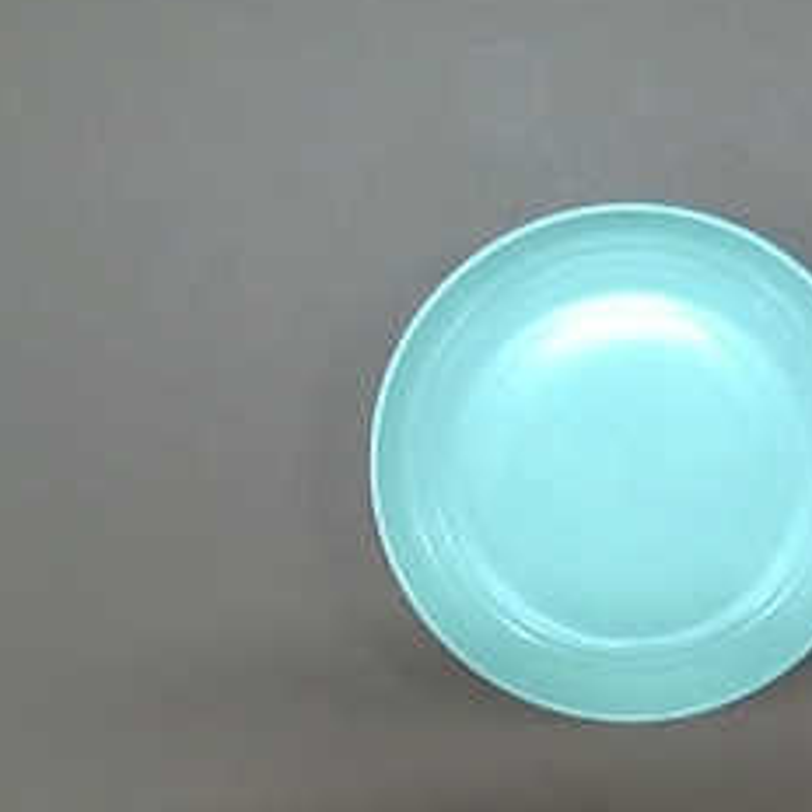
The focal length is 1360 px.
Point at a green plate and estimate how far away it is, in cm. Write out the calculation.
Pixel: (631, 463)
Edge pixels: (630, 204), (630, 722)
Size in pixels = 722 - 204 = 518 px
Real size ≈ 19.7 cm
Distance from the camera = focal length × real size / size in pixels = 1360 × 19.7 / 518 = 51.7 cm
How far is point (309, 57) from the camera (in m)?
0.518
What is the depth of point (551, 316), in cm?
52.6
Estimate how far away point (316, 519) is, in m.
0.545
